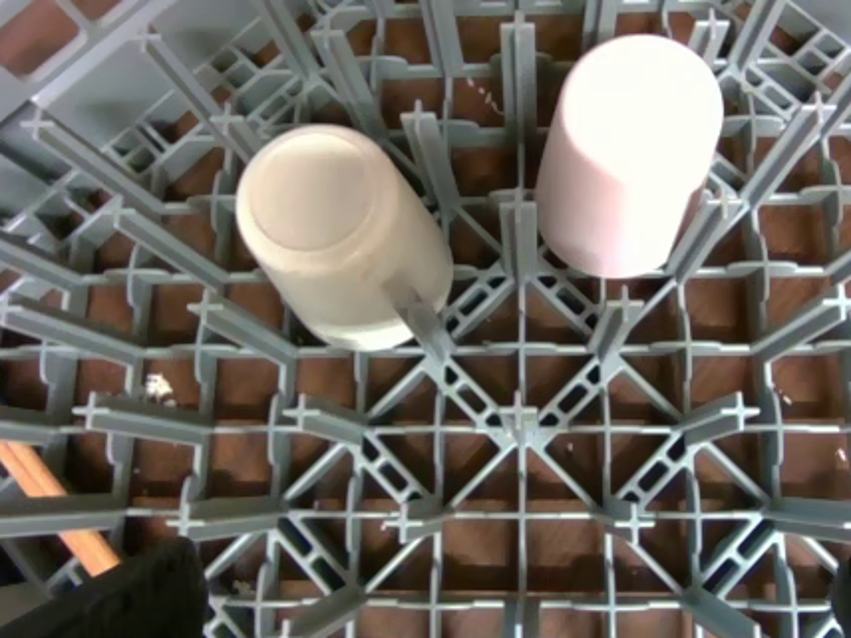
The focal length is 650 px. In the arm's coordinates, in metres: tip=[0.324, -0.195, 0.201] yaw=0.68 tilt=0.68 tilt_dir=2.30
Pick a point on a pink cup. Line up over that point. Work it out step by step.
Pink cup: at (633, 132)
Going straight down, the gripper lands at: (530, 541)
Gap right in the picture ≈ 0.038 m
Gap up in the picture ≈ 0.141 m
Picture right, in the arm's axes = (cos(yaw), sin(yaw)) = (cos(0.68), sin(0.68)) = (0.778, 0.629)
Picture up, in the arm's axes = (-sin(yaw), cos(yaw)) = (-0.629, 0.778)
Move = gap right * picture right + gap up * picture up = 0.038 * (0.778, 0.629) + 0.141 * (-0.629, 0.778) = (-0.059, 0.134) m
New position = tip + move = (0.324, -0.195) + (-0.059, 0.134) = (0.265, -0.061) m
Length of the move = sqrt((-0.059)^2 + 0.134^2) = 0.146 m
Already lined up (within 0.02 m)? 0.146 >= 0.02, so no
